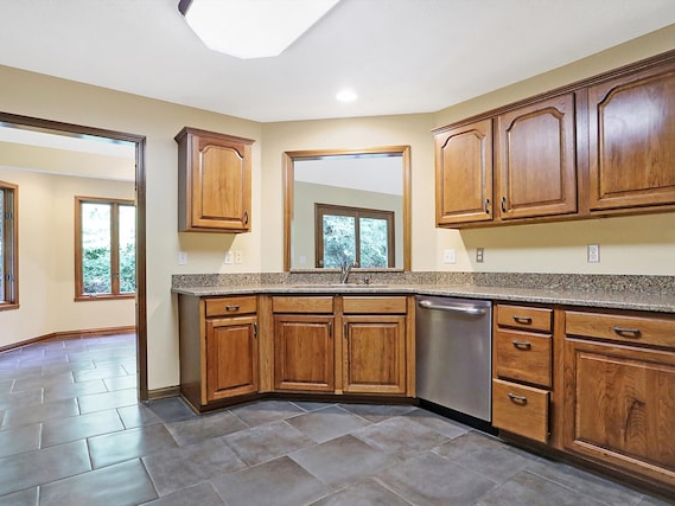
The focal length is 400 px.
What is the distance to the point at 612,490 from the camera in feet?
6.09

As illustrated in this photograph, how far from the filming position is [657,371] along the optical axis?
1769 mm

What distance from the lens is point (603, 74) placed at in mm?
2194

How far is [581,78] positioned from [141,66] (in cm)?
288

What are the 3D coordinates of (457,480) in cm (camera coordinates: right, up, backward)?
(58, -111, -194)

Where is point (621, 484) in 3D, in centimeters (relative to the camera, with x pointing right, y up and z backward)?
(134, -110, -190)

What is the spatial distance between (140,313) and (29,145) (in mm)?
3197

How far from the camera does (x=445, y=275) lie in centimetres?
332

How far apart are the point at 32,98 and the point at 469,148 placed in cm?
303

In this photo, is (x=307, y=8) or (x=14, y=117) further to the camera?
(x=14, y=117)

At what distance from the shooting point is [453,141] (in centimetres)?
296

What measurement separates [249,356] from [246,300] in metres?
0.42

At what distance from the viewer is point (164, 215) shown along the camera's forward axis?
10.4 feet

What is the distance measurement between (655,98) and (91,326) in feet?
21.8

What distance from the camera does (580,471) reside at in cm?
202

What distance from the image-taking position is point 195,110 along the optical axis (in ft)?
10.9

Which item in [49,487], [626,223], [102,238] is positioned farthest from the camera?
[102,238]

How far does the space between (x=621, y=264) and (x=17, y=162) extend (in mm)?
5962

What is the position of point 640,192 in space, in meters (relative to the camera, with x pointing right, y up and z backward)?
(1.59, 0.32, -2.10)

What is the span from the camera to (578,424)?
2.02 metres

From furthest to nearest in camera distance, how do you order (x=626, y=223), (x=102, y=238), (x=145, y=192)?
(x=102, y=238) > (x=145, y=192) > (x=626, y=223)

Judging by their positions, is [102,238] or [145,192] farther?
[102,238]

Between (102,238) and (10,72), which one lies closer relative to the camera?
(10,72)
